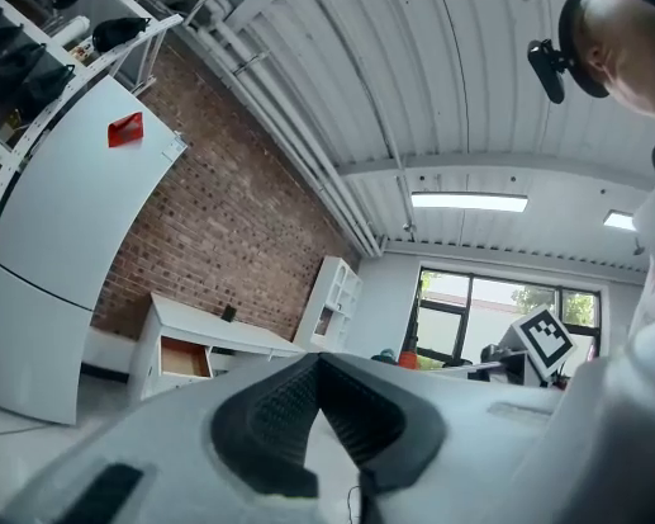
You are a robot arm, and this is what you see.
The real-world distance between the surface at [236, 239] and the surface at [412, 264] is approximately 9.7 feet.
The image puts the surface at [265, 242] at a depth of 6.3 feet.
The surface at [381, 298] sits 10.9 feet from the camera.
For the surface at [412, 264] versus the surface at [236, 239], closer to the camera is the surface at [236, 239].
